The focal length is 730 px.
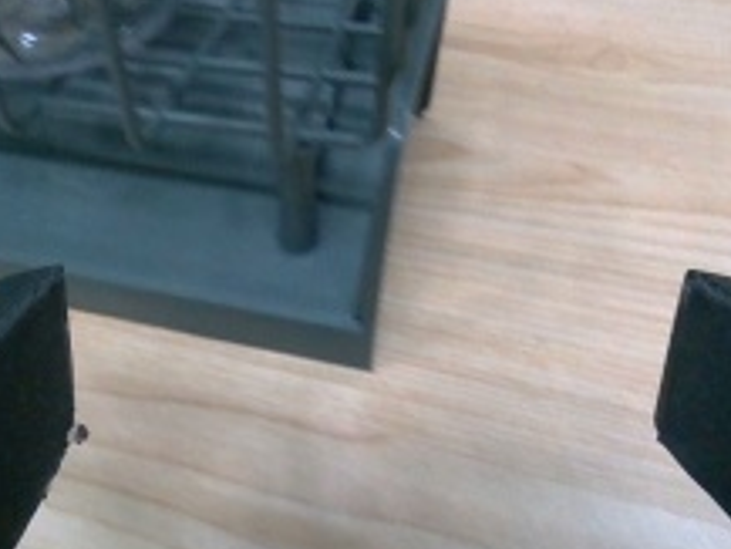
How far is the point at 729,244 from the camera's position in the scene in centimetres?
19.1

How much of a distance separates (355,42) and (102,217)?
7.5 centimetres

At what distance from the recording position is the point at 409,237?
187 millimetres

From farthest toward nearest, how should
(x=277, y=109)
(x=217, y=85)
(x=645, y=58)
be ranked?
(x=645, y=58) → (x=217, y=85) → (x=277, y=109)

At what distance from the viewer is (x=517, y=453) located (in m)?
0.149

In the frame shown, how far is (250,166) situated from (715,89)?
15.3 centimetres

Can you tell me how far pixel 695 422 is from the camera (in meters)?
0.089

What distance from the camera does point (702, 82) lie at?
23.7 cm

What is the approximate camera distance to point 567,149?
0.698 feet

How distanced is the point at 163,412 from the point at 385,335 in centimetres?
5.2

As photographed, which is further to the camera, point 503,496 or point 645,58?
point 645,58

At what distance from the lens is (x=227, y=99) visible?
172 millimetres

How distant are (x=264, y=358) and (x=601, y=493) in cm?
7.3

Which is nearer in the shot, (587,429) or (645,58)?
(587,429)

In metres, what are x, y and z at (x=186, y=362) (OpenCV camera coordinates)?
(-0.039, 0.019, 0.158)

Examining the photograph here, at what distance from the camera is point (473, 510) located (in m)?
0.141

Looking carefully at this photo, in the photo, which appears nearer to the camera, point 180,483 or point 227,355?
point 180,483

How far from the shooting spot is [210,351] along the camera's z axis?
0.527 ft

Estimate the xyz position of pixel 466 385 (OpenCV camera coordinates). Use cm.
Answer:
(2.1, 2.4, 15.8)

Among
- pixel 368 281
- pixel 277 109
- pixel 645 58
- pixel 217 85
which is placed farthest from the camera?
pixel 645 58

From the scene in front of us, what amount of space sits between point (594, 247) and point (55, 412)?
0.464 feet

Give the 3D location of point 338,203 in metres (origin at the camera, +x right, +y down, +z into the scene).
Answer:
(-0.006, -0.016, 0.162)

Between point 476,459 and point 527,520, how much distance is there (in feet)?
0.047
